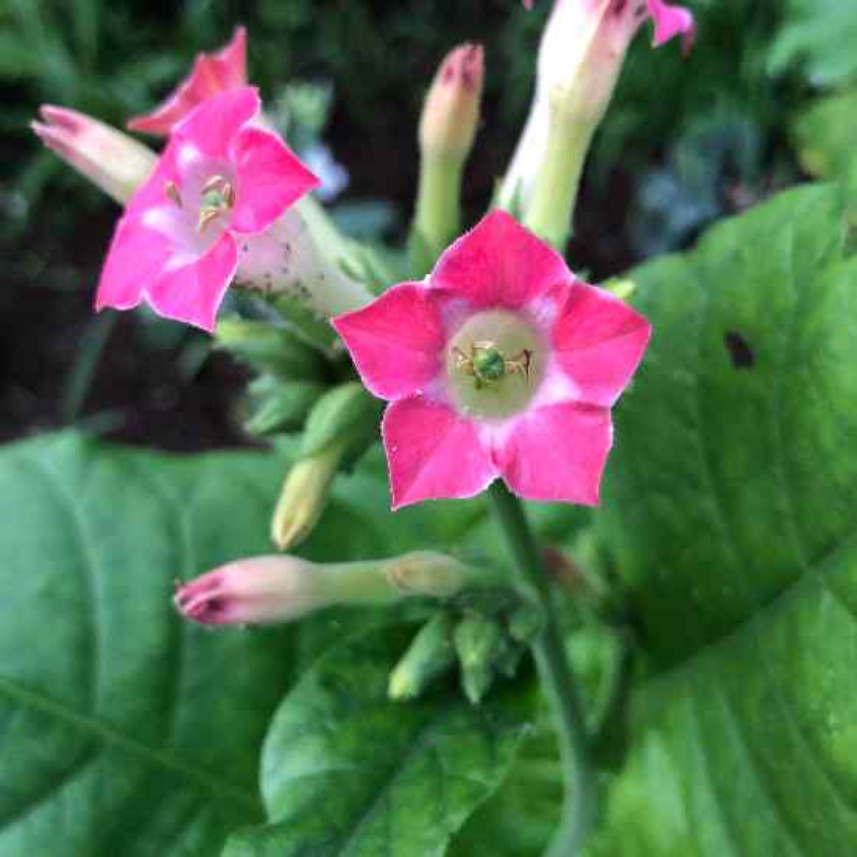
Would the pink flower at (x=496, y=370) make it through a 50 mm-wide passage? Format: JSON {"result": true}
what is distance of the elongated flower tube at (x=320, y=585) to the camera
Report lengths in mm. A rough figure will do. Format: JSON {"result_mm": 228}
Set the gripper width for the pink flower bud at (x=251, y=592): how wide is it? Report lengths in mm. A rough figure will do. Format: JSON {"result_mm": 8}
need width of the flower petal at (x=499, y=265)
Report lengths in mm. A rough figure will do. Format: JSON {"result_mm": 14}
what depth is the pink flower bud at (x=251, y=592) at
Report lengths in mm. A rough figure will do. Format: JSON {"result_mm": 220}
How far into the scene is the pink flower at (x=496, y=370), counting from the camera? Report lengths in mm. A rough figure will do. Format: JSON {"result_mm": 207}
